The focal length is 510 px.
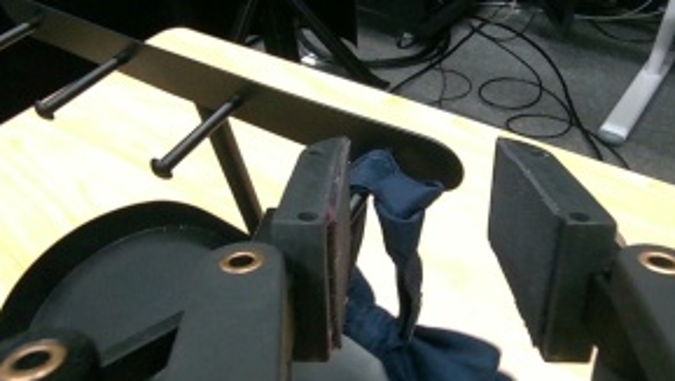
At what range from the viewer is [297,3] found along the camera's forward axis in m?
1.484

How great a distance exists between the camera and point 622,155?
1.245 metres

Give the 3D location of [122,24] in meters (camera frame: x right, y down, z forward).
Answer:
(-0.527, -0.411, 1.276)

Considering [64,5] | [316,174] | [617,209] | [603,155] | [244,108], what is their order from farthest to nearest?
[603,155]
[64,5]
[617,209]
[244,108]
[316,174]

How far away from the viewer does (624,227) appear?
34.3 cm

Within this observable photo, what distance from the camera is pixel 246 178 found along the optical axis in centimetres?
26.3

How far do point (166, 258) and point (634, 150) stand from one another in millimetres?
1253

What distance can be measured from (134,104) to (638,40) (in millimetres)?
1627

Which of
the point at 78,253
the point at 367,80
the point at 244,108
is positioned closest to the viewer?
the point at 244,108

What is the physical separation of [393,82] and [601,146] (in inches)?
25.25

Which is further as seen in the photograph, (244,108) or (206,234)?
(206,234)

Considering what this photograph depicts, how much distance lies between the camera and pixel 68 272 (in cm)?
38.8

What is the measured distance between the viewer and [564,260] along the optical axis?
7.3 cm

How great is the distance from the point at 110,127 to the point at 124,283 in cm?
20.5

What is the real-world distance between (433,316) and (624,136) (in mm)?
1159

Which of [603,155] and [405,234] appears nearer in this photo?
[405,234]

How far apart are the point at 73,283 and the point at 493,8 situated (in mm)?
1784

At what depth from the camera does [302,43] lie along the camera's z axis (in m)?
1.670

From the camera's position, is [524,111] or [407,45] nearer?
[524,111]

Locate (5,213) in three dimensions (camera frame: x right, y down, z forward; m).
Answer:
(-0.277, 0.019, 0.451)

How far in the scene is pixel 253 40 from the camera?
1597mm

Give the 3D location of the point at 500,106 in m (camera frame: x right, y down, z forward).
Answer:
(0.477, -0.245, 1.435)

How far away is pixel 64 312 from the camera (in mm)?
367
